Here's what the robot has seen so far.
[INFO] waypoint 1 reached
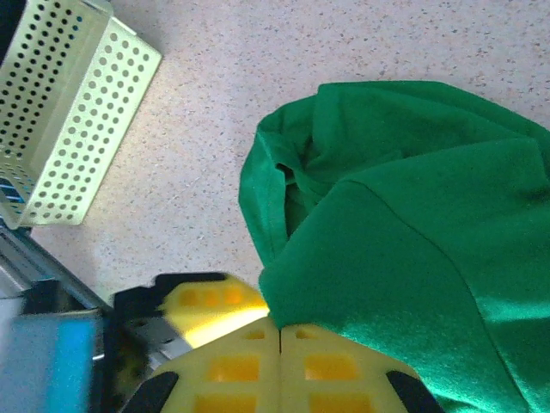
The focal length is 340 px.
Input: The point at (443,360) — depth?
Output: 4.2 inches
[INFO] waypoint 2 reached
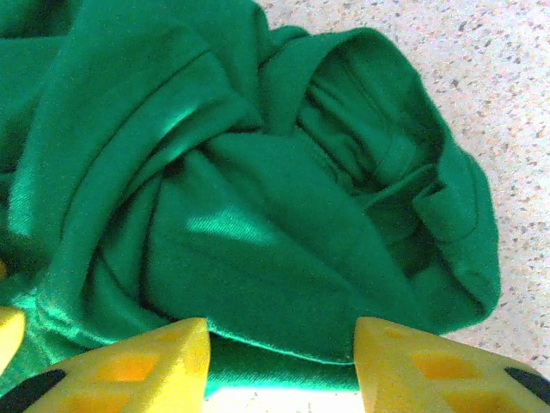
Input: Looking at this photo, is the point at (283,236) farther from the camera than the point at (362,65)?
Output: no
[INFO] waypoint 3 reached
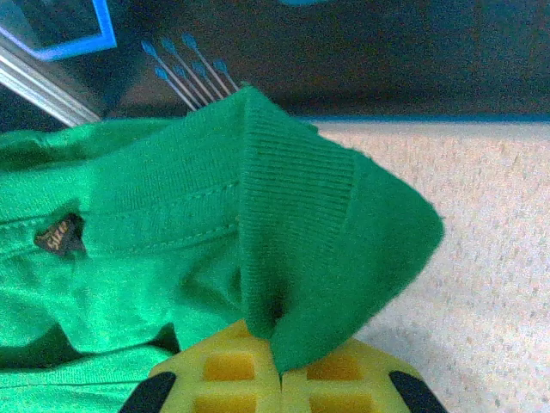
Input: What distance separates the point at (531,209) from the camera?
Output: 10.7 inches
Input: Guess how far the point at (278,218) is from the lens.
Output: 3.0 inches
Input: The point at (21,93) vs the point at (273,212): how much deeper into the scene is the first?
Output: 20.7 inches
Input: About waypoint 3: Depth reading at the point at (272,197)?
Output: 3.0 inches
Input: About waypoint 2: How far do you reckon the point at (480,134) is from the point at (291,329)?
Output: 5.8 inches
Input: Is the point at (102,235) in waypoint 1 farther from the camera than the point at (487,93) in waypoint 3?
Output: yes
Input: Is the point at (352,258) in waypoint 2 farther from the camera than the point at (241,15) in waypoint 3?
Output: no
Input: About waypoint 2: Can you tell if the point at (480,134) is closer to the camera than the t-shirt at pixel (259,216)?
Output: no
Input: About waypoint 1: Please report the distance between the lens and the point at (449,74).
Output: 10.7 inches
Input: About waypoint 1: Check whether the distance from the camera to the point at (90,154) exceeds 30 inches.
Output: no
